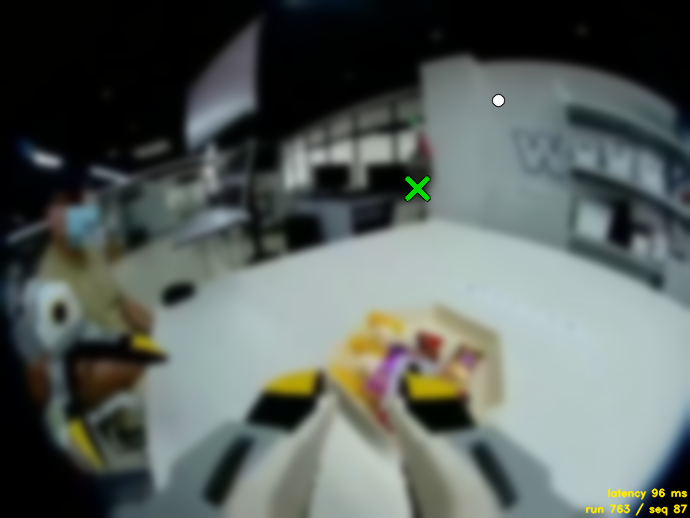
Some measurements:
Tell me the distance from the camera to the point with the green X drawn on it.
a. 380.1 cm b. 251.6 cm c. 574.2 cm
b
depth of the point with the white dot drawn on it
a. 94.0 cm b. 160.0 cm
b
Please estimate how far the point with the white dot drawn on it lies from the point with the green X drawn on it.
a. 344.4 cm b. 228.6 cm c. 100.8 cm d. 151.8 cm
d
